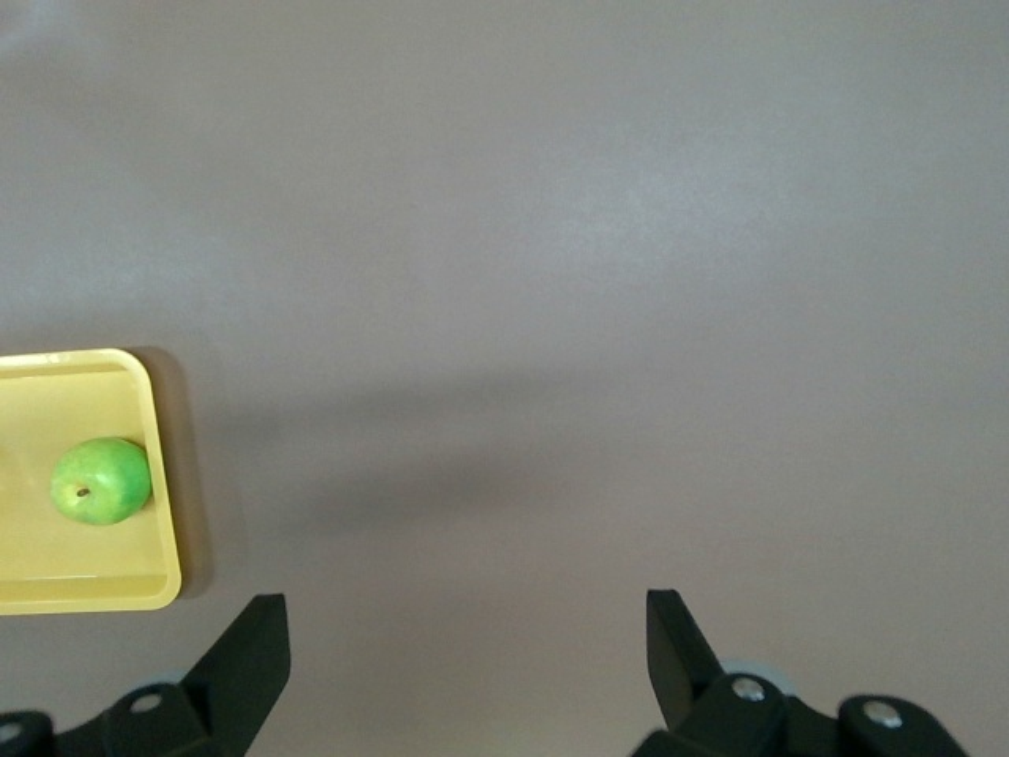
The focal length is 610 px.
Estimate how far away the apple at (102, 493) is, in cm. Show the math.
Real size: about 7.9 cm
Endpoints: (92, 441), (108, 524)
Size in the image = sqrt((108 - 92)^2 + (524 - 441)^2) = 85 px
Distance from the camera = focal length * real size / size in the image = 610 * 7.9 / 85 = 56.7 cm
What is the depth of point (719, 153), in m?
0.52
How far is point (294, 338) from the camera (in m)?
0.58
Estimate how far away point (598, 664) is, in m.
0.60
